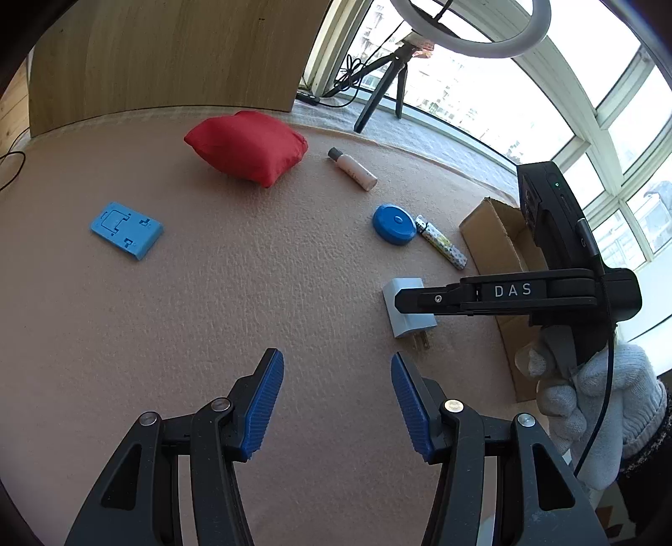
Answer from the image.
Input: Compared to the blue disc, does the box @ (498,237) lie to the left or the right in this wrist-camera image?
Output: right
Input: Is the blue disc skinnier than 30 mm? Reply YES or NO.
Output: NO
